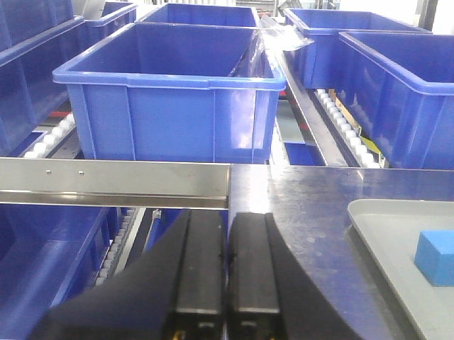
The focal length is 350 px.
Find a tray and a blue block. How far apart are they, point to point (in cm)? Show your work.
Tray: pixel (369, 220), depth ≈ 40.4 cm
Blue block: pixel (441, 257), depth ≈ 29.5 cm
Offset in the image plane ≈ 1.7 cm
Depth offset = 40.4 - 29.5 = 10.9 cm
Straight-line distance = √(offset in the image plane² + depth offset²) = √(1.7² + 10.9²) = 11.0 cm
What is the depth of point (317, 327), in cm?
6.6
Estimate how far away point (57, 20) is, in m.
0.82
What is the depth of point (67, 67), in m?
0.55
